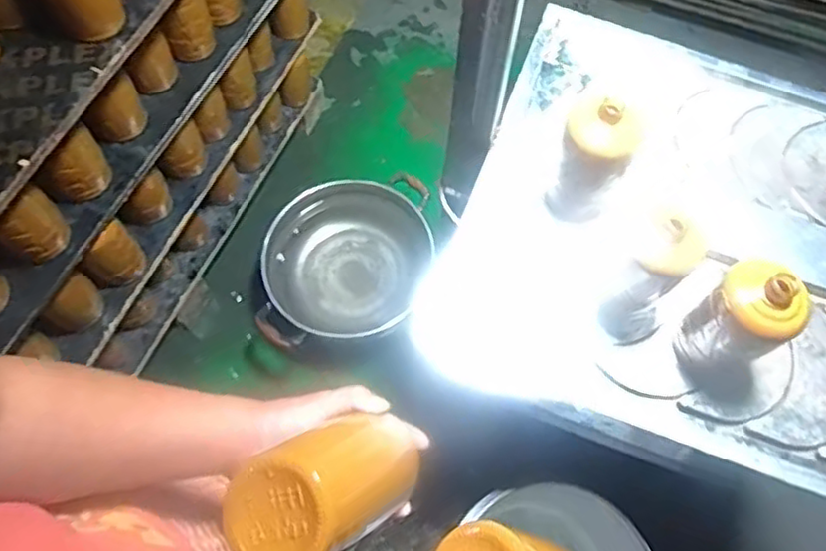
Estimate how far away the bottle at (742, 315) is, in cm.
67.6
